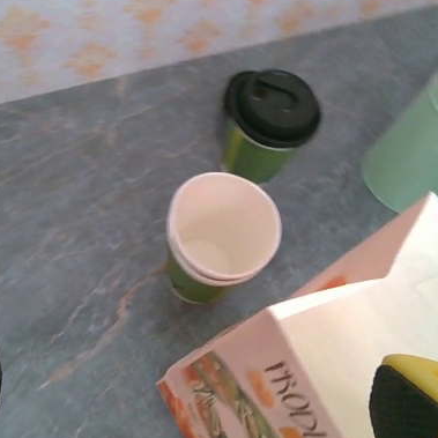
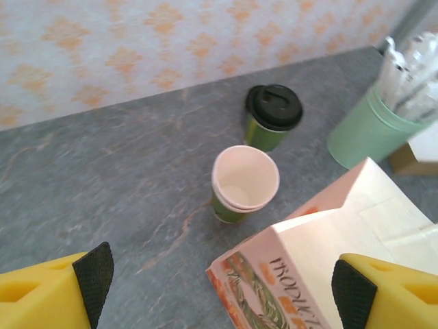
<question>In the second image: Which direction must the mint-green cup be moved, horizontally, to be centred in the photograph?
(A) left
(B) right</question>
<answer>A</answer>
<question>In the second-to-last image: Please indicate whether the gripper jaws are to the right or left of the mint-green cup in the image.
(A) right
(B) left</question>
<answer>B</answer>
